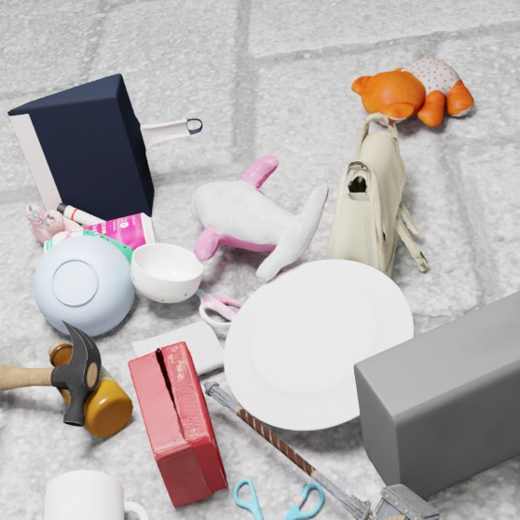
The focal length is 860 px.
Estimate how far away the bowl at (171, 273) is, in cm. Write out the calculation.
Endpoints: (130, 273), (203, 273)
Actual span ≈ 10.4 cm
Apparent span = 203 − 130 = 73 px
Distance = focal length × actual span ÷ apparent span = 860 × 10.4 ÷ 73 = 122.5 cm
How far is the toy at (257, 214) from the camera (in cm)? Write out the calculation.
Endpoints: (192, 201), (326, 201)
Actual span ≈ 19.3 cm
Apparent span = 326 − 192 = 134 px
Distance = focal length × actual span ÷ apparent span = 860 × 19.3 ÷ 134 = 123.9 cm
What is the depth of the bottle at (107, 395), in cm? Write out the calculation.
Endpoints: (54, 344), (121, 430)
Actual span ≈ 14.6 cm
Apparent span = √((121 − 54)² + (430 − 344)²) = 109 px
Distance = focal length × actual span ÷ apparent span = 860 × 14.6 ÷ 109 = 115.2 cm
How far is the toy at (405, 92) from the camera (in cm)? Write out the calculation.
Endpoints: (366, 112), (462, 81)
Actual span ≈ 16.7 cm
Apparent span = √((462 − 366)² + (112 − 81)²) = 101 px
Distance = focal length × actual span ÷ apparent span = 860 × 16.7 ÷ 101 = 142.2 cm
